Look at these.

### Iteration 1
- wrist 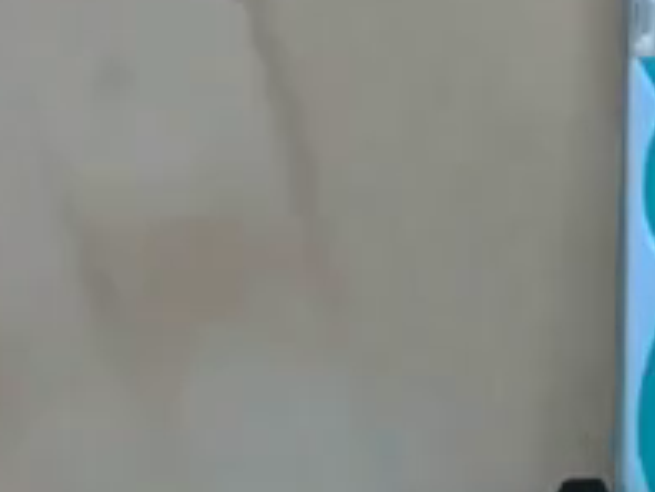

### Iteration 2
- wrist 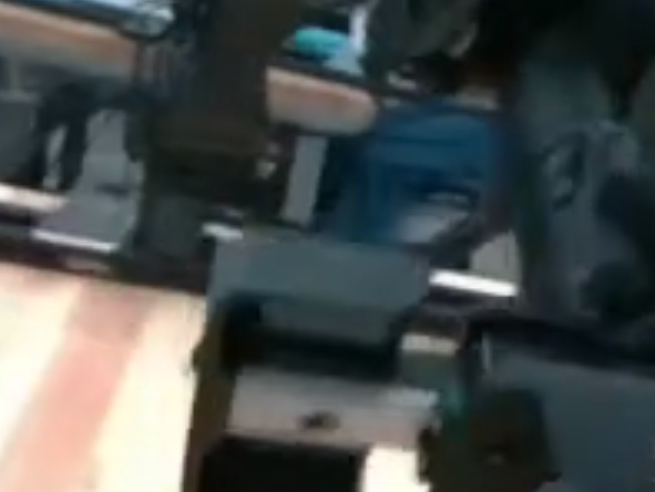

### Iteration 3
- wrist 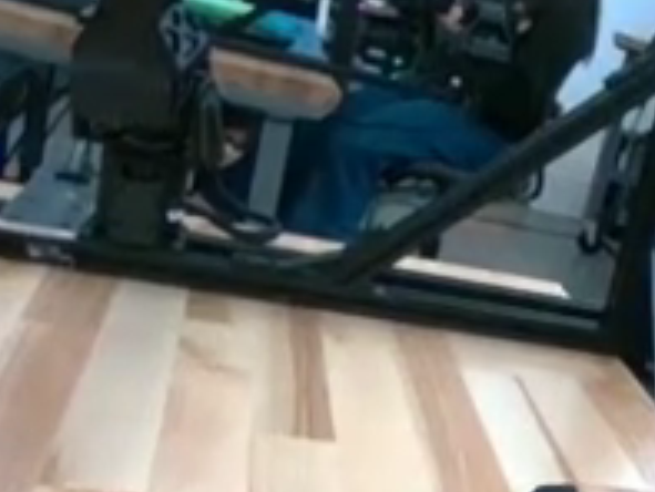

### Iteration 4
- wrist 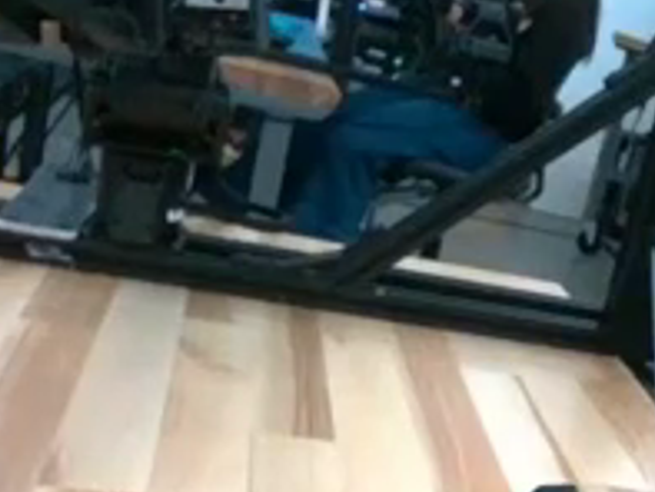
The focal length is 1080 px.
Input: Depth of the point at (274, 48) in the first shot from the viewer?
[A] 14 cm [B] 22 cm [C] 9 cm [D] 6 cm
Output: A
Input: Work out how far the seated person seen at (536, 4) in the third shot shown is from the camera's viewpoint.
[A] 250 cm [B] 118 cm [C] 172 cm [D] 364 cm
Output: A
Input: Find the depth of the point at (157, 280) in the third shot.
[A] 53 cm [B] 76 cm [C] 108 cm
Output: B
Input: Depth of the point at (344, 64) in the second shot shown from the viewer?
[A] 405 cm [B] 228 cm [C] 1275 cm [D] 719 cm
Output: B
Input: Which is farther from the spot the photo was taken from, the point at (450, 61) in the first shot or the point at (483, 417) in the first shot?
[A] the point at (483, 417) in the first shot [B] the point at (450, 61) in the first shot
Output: B
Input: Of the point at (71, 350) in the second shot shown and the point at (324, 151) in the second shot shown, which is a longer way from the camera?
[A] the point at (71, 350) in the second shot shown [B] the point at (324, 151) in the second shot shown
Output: B
